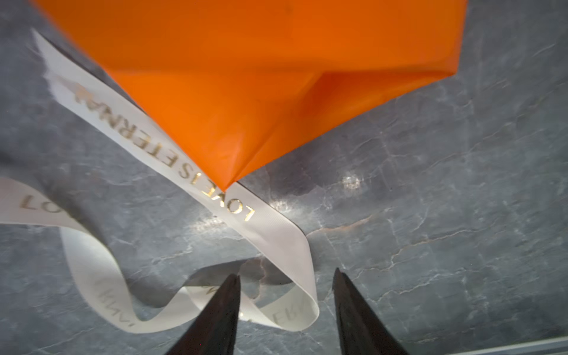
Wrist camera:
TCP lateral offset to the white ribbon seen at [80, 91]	0.110 meters to the left
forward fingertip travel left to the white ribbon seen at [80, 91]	0.053 meters
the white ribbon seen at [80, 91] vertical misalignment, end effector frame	0.075 meters up
